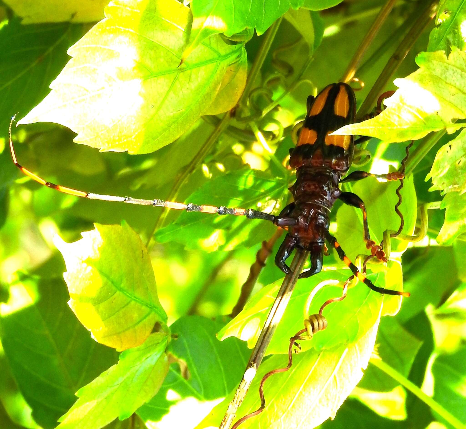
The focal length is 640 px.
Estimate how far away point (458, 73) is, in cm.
8.6
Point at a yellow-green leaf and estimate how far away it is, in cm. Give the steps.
Position in the image: (112, 285)
Edge pixels: (91, 231), (135, 345)
Apparent size = sqrt((135 - 91)^2 + (345 - 231)^2) = 122 px
True size: about 2.0 cm
Depth = focal length * true size / apparent size = 640 * 2.0 / 122 = 10.5 cm
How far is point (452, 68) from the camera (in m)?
0.086
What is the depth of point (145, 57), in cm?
9.0
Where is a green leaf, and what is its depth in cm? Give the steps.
Position in the image: (292, 318)
Edge pixels: (219, 332), (398, 297)
Apparent size = sqrt((398 - 219)^2 + (332 - 297)^2) = 182 px
True size: about 2.8 cm
Depth = focal length * true size / apparent size = 640 * 2.8 / 182 = 9.8 cm
